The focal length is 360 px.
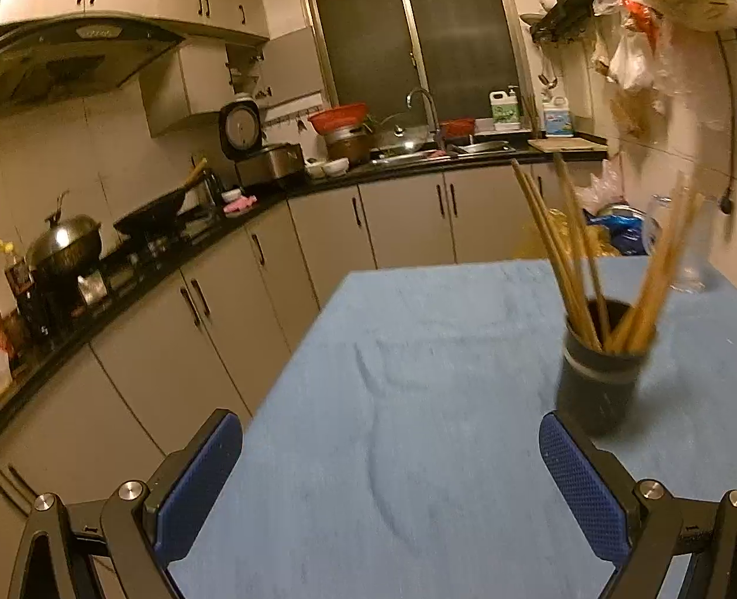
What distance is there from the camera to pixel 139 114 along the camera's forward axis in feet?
4.19

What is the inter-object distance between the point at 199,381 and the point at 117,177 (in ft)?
3.21

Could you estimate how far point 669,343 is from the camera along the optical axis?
319 mm

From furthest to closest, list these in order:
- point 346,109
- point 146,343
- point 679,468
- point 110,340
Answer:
point 346,109
point 146,343
point 110,340
point 679,468

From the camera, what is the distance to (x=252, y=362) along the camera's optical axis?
1299 millimetres

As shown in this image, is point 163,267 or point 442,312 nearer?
point 442,312

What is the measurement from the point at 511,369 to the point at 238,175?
5.300 ft

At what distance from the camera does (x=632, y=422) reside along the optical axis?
0.832ft

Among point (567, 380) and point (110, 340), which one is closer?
point (567, 380)

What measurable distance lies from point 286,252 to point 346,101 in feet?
3.40

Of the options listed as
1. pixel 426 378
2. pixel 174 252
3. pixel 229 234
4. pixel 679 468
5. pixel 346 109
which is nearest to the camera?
pixel 679 468

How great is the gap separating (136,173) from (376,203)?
1123mm

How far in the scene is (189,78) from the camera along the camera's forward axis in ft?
4.02

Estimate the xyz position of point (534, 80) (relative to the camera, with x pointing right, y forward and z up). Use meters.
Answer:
(0.832, 1.461, 1.144)

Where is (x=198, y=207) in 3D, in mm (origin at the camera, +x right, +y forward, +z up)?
(-889, 1687, 477)

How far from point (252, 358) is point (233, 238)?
17.81 inches

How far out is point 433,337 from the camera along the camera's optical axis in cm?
44.8

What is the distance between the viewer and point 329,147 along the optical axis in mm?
1779

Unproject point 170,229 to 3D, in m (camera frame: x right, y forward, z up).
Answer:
(-0.760, 1.211, 0.269)

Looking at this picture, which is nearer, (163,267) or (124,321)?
(124,321)

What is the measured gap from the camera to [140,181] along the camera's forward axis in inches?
52.59

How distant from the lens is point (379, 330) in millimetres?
491

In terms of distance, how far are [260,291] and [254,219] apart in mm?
291
